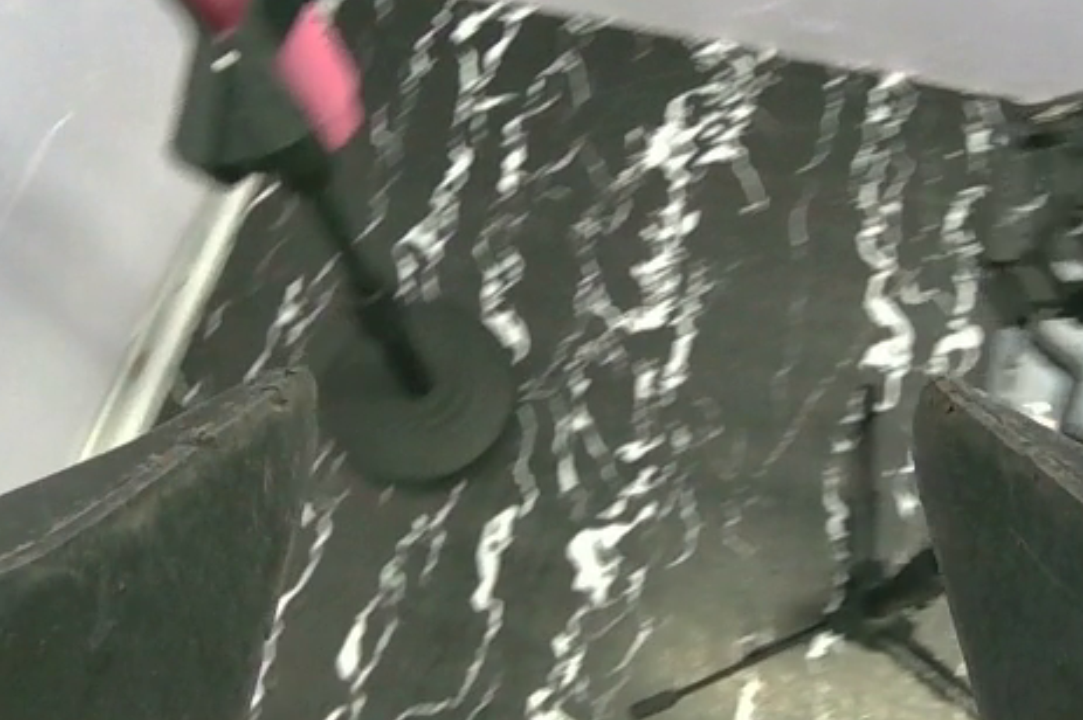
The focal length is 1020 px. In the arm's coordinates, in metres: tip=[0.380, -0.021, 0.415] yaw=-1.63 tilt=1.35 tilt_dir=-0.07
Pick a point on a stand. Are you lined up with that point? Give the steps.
Stand: pixel (415, 382)
Spot straight below the gripper: (604, 671)
Gap right in the image: about -0.100 m
Gap up in the image: about 0.138 m
Image right, in the arm's axes = (cos(yaw), sin(yaw)) = (cos(-1.63), sin(-1.63)) = (-0.059, -0.998)
Image up, in the arm's axes = (-sin(yaw), cos(yaw)) = (0.998, -0.059)
Move = gap right * image right + gap up * image up = -0.100 * (-0.059, -0.998) + 0.138 * (0.998, -0.059) = (0.144, 0.092) m
Target = tip + move = (0.380, -0.021) + (0.144, 0.092) = (0.524, 0.071) m
Length of the move = sqrt(0.144^2 + 0.092^2) = 0.171 m
Lined up (within 0.02 m)? 0.171 >= 0.02, so no
